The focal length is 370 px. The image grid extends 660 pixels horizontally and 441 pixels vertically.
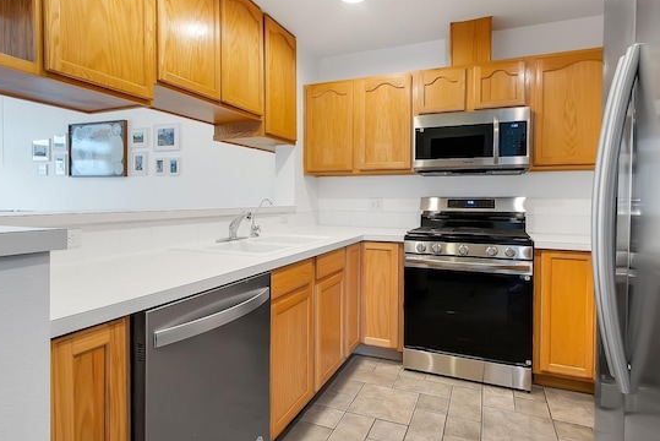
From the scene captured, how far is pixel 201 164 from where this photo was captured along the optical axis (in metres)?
3.42

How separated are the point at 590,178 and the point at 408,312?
164 centimetres

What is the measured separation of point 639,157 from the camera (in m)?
0.64

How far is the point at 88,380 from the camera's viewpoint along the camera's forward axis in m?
0.92

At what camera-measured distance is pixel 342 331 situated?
95.5 inches

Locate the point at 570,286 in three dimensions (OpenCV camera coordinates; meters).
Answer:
(1.44, 0.39, 2.21)

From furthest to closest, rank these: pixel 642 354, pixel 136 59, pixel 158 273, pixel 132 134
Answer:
pixel 132 134 > pixel 136 59 > pixel 158 273 > pixel 642 354

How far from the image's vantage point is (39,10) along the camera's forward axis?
1273 millimetres

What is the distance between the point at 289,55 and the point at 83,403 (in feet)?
8.26

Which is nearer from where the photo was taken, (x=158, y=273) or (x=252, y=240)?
(x=158, y=273)

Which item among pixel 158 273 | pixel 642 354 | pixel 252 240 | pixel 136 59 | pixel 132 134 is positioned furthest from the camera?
pixel 132 134

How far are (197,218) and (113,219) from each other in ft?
1.70

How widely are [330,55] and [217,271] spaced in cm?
262

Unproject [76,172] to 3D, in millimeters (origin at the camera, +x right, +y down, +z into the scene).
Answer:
(-2615, -501, 3883)

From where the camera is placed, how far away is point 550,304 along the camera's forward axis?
88.5 inches

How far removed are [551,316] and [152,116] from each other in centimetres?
360

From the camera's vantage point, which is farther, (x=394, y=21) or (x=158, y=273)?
(x=394, y=21)

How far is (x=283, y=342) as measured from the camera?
1724mm

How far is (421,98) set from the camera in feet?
9.06

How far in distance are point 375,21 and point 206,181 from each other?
198 centimetres

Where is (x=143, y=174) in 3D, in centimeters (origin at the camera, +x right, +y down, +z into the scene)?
(-179, -44, 360)

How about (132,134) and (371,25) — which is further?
(132,134)

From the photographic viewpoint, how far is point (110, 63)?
59.1 inches
